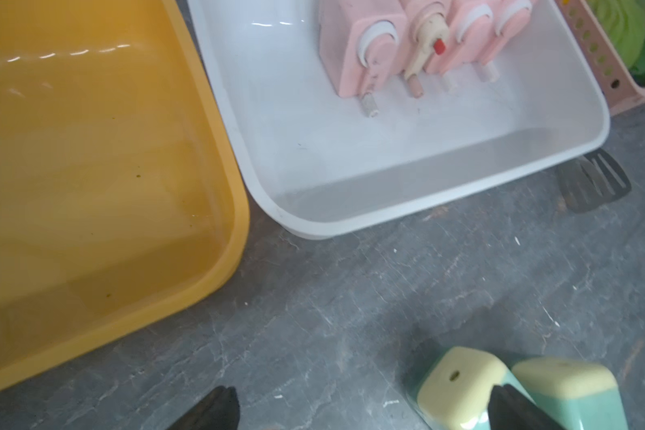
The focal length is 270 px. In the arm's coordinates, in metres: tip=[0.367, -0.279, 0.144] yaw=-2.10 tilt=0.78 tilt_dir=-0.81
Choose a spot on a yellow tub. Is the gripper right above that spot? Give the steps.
Yellow tub: at (111, 204)
Going straight down, the gripper lands at: (317, 355)
Offset right in the picture ~ -0.161 m
Offset up in the picture ~ 0.107 m
Picture right, in the arm's axes = (cos(yaw), sin(yaw)) = (cos(-2.10), sin(-2.10)) = (-0.505, -0.863)
Picture up, in the arm's axes = (-sin(yaw), cos(yaw)) = (0.863, -0.505)
Move = offset right * picture right + offset up * picture up = -0.161 * (-0.505, -0.863) + 0.107 * (0.863, -0.505) = (0.174, 0.085) m
New position = tip + move = (0.367, -0.279) + (0.174, 0.085) = (0.541, -0.194) m
Length of the move = sqrt(0.174**2 + 0.085**2) = 0.194 m
Lined up (within 0.02 m)? 0.194 >= 0.02, so no
